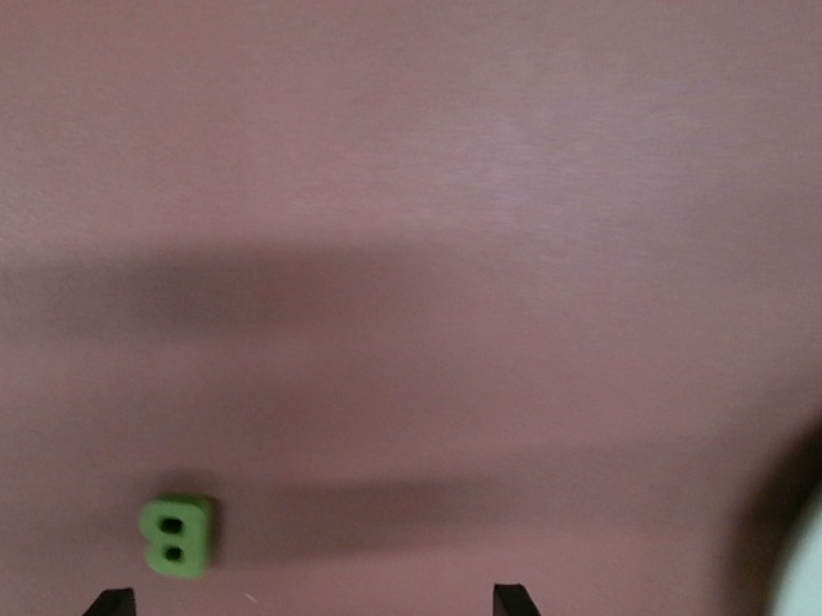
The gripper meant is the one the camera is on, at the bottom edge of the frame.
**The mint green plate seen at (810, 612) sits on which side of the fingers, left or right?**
Hmm, right.

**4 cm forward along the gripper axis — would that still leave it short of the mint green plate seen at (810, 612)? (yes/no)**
Yes

